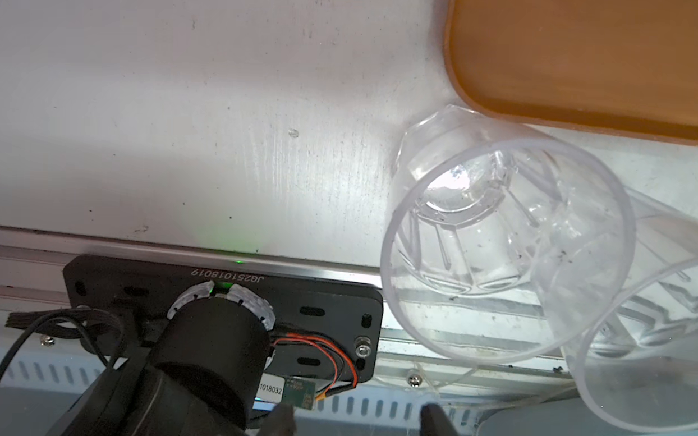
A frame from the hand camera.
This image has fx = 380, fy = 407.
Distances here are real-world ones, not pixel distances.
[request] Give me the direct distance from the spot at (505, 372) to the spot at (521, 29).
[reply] around 8.2 inches
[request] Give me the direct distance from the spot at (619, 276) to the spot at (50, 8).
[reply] around 10.5 inches
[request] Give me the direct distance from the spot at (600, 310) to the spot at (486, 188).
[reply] around 3.5 inches
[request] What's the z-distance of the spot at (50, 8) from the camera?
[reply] around 7.2 inches
